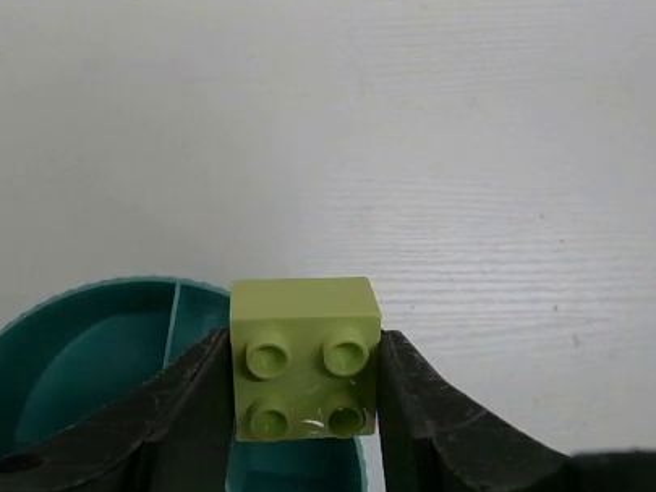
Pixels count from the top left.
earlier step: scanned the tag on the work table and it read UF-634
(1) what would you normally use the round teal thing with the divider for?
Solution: it's for holding things and keeping them in separate sections.
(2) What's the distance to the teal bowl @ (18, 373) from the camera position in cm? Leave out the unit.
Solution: 24.4
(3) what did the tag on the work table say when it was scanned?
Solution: UF-634
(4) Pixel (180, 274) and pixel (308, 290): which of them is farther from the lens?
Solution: pixel (180, 274)
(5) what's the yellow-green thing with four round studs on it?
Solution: a toy building block
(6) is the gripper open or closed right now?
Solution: closed on something
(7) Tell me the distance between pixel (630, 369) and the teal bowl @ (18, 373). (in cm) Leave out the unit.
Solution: 28.7
